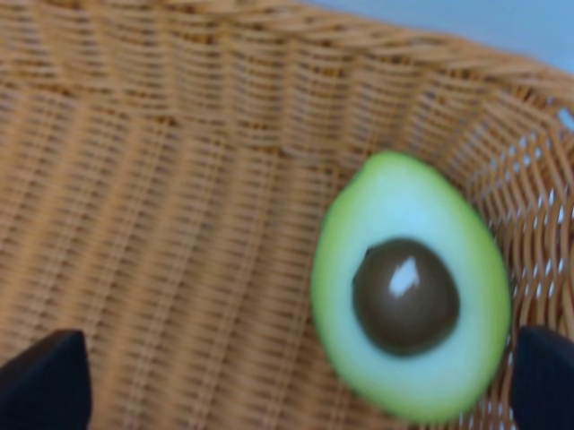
Point (333, 167) or point (315, 291), which one's closer?
Point (315, 291).
What depth does the camera see point (347, 110) at?
206mm.
Less than 90mm between the lens and point (342, 58)?
No.
Say the depth of point (335, 25).
182mm.
please estimate depth for point (403, 184)
190mm.
Checking: how far is point (510, 61) from my camera right now?
177mm.
Now find how far point (315, 291) is from point (342, 58).
81mm.
